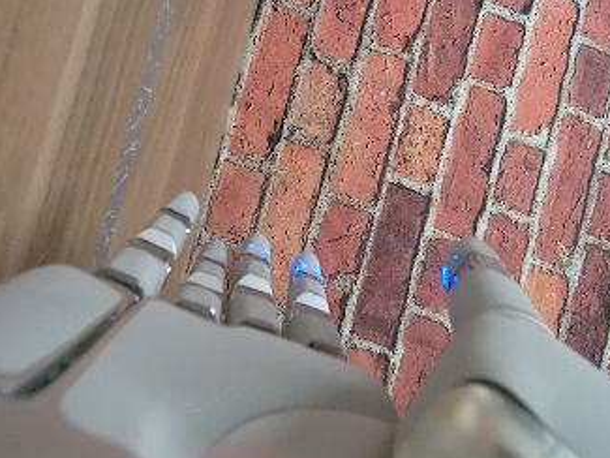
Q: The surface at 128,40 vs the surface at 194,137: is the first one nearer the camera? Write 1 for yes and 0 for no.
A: 1
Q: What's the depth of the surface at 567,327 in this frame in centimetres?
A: The camera is 54.2cm from the surface at 567,327.
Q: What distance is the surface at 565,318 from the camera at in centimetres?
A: I'd estimate 54.2cm.
